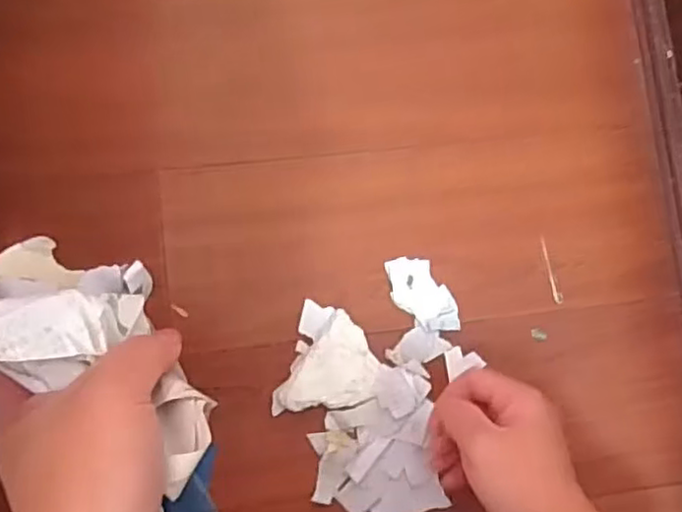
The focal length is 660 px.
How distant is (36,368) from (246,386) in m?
0.207

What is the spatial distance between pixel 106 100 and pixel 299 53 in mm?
143

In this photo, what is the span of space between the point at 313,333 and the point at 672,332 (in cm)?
25.9

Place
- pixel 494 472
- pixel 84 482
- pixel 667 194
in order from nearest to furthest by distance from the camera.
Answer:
pixel 84 482 → pixel 494 472 → pixel 667 194

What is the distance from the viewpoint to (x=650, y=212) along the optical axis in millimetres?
483

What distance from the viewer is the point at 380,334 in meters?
0.456

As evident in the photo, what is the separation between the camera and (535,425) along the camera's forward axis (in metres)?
0.356

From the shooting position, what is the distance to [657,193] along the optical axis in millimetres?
485

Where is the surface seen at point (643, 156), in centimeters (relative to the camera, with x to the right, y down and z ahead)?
(22.5, -7.4, 48.9)

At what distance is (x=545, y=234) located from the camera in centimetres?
47.8

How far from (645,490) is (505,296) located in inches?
6.40

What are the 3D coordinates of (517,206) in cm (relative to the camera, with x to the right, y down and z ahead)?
(12.8, -3.6, 48.0)

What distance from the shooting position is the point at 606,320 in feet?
1.547

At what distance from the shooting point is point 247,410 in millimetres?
437

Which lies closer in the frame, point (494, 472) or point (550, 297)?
point (494, 472)

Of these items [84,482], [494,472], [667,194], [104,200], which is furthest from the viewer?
[667,194]

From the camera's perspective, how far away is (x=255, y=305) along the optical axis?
1.484ft

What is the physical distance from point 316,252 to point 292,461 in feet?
0.470

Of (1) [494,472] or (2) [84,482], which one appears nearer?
(2) [84,482]

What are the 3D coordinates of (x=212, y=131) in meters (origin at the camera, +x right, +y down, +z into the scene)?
(-0.092, -0.089, 0.471)

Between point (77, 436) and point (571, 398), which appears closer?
point (77, 436)

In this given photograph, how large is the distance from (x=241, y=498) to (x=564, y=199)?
0.306 m

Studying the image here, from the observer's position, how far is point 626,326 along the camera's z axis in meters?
0.471
